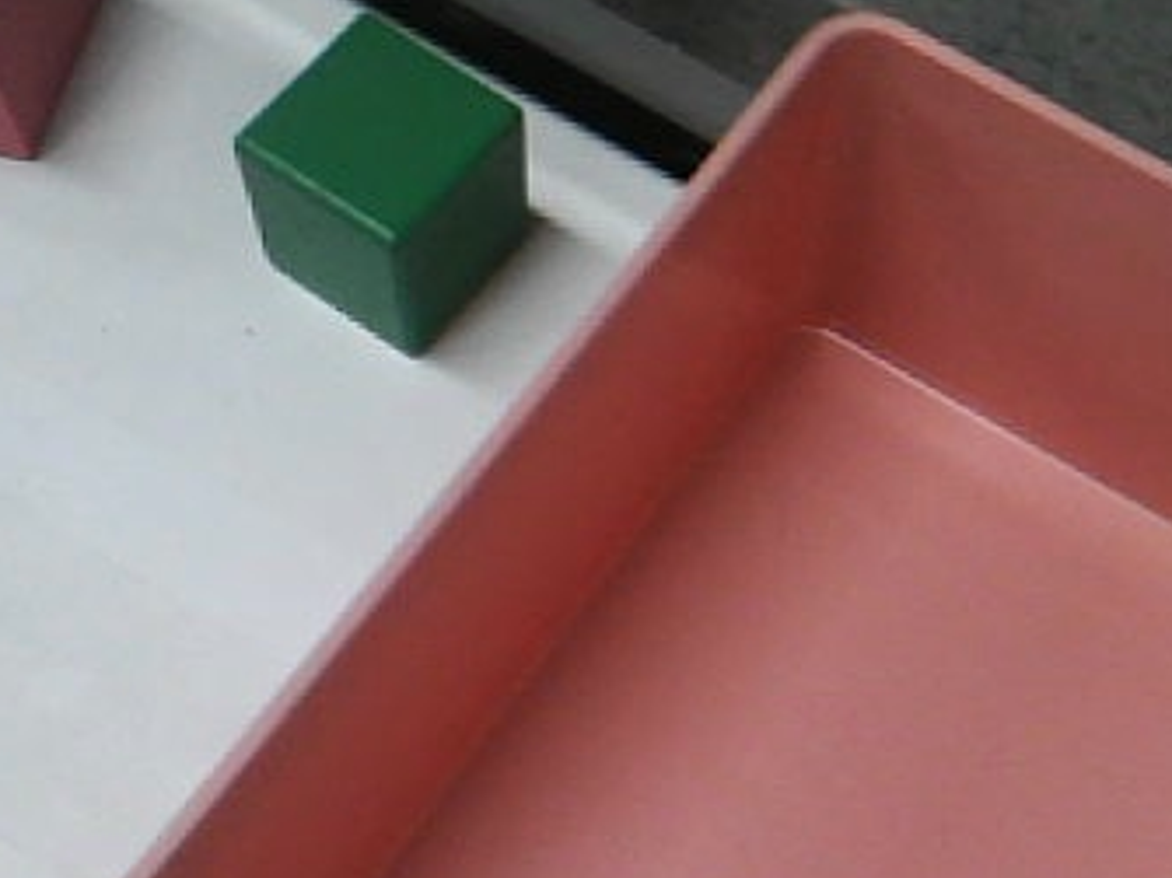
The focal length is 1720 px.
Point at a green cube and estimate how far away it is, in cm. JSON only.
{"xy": [379, 166], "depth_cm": 39.3}
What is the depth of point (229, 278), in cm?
43.8
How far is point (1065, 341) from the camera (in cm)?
38.5
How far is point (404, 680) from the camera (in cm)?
32.4
